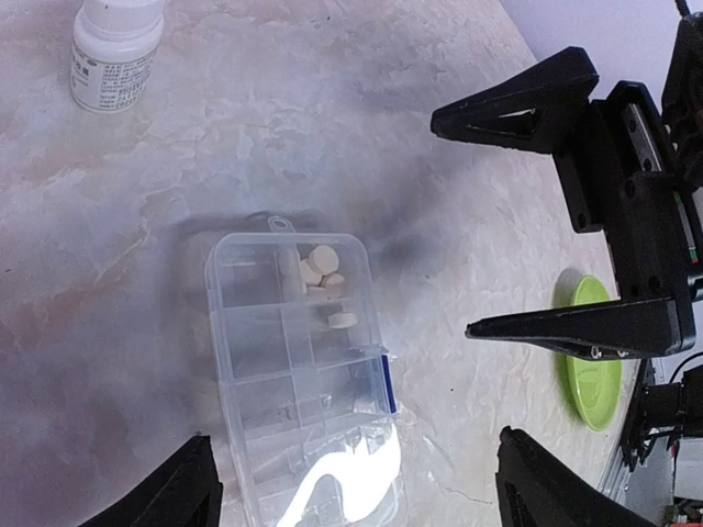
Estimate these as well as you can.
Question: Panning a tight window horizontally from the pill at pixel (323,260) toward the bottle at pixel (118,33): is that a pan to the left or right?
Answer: left

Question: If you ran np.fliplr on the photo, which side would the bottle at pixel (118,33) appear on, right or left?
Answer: right

